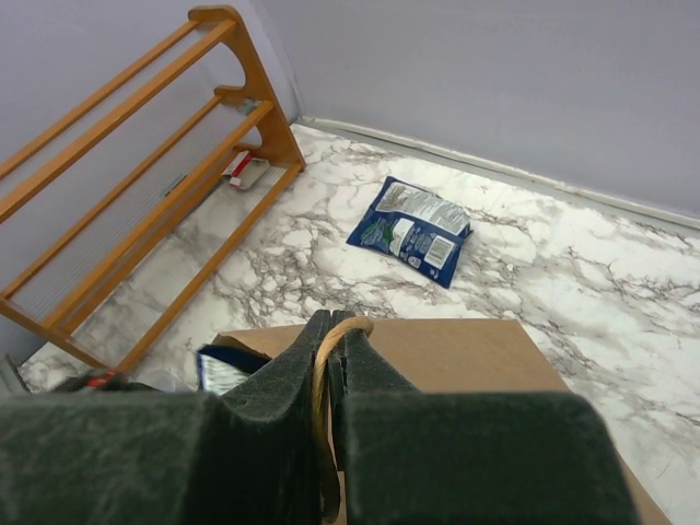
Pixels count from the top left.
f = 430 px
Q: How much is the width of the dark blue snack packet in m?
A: Looks like 0.112 metres.
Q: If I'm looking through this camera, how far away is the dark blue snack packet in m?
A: Close to 0.616 metres.
